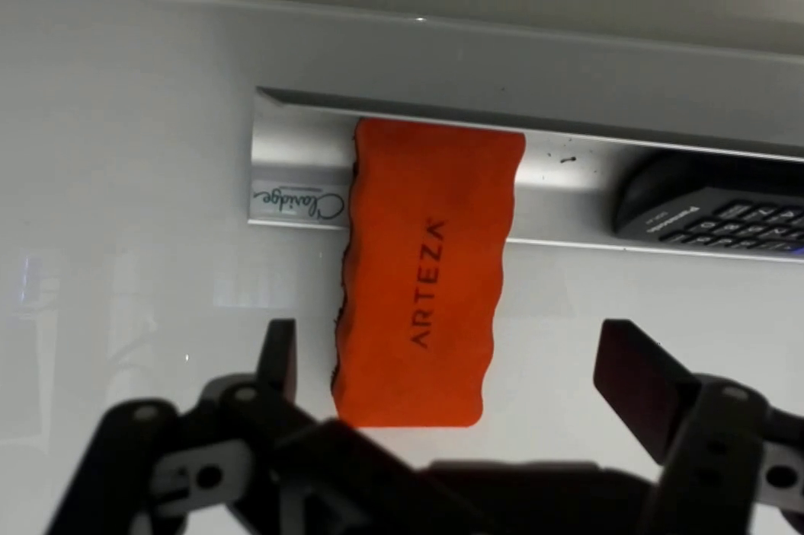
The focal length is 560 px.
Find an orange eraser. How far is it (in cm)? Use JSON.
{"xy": [423, 275], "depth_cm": 18.9}
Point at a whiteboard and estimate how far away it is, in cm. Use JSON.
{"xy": [1, 153], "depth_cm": 21.6}
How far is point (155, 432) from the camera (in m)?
0.101
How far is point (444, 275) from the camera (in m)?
0.190
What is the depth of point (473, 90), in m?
0.244
